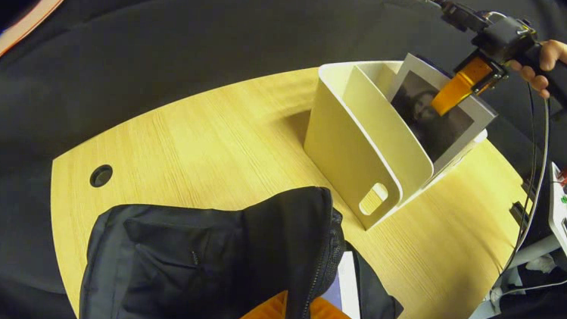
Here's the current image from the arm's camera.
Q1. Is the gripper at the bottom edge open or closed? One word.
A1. Open

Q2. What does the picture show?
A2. A pale wooden table holds a black bag and a cream-coloured file holder, with orange-tipped grippers near each of them and a hand on the far one.

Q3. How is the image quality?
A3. The scene is lit well enough to see the main objects, though the image is a little soft.

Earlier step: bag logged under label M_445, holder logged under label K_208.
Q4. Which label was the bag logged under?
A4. The bag was logged under label M_445.

Q5. Identify whichever of the spot at <221, 38> and the point at <358, 151> lies farther from the camera.
A5. spot at <221, 38>

Q6. Range to the spot at <218, 207> in centimeters?
A6. 41.2

Q7. Tell me whether the wooden worktop at <206, 144> is closer to the camera than the black schoolbag at <176, 279>. (yes/no)
A7. No

